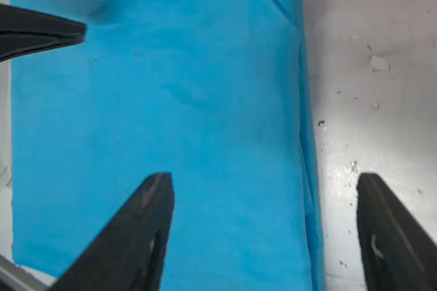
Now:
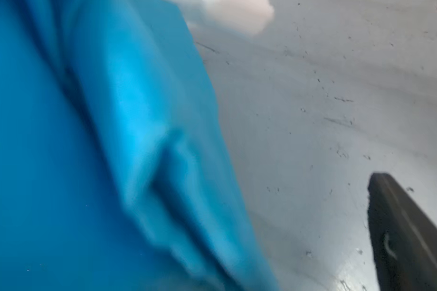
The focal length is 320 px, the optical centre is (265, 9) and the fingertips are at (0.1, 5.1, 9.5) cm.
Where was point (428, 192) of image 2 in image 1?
[338, 112]
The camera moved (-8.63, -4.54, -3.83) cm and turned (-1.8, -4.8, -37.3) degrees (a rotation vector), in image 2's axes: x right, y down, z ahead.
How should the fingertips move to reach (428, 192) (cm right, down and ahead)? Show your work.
In image 1: (338, 112)
Lens distortion: small
Without the rotation = (338, 112) rotated by (1.8, 4.8, 37.3) degrees = (289, 134)
Disparity in x = 289 - 428 = -139 px
Pixels from centre = 289 - 265 = 24 px
Depth = (focal length * move right - pixels from centre * move ahead) / disparity = (320 * (-8.63) - 24 * (-3.83)) / (-139) = (-2761.6 - (-91.92)) / (-139) = -2669.68 / (-139) = 19.2 cm
Right of the camera ~ 9.8 cm
Down from the camera ~ 10.3 cm
From the fingertips = (right, down, depth) - fingertips = (9.8, 10.3, 19.2) - (0.1, 5.1, 9.5) = (9.7, 5.2, 9.7) cm
Between the fingers? no
